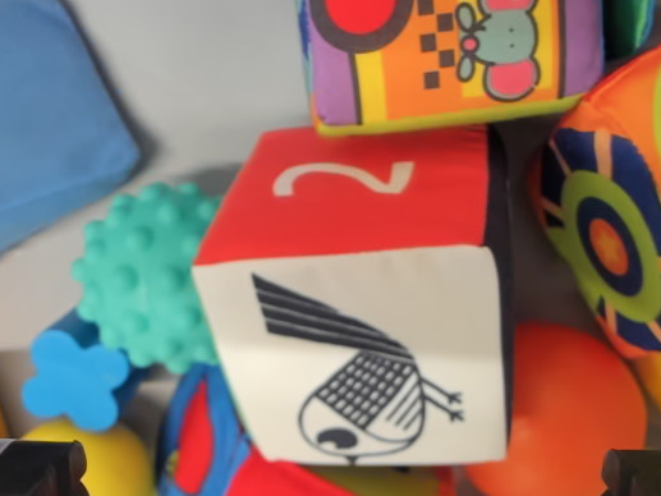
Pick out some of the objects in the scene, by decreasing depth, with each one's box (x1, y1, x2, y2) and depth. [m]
1. blue plastic toy: [23, 311, 147, 431]; 0.245 m
2. teal spiky ball: [72, 183, 220, 373]; 0.209 m
3. colorful fabric cube: [193, 127, 511, 465]; 0.165 m

